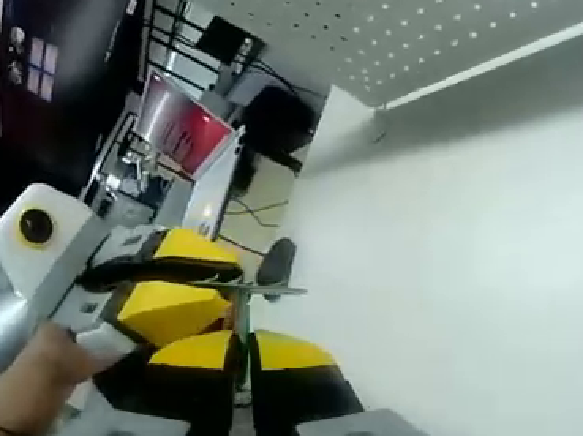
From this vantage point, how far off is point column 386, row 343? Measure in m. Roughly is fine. 0.29 meters.
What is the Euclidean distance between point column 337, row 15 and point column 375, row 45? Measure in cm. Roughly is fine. 6 centimeters.
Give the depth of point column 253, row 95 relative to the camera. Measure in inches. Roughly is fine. 107 inches.
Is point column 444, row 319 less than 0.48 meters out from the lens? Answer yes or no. Yes.
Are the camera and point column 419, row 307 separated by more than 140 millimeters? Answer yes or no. Yes.
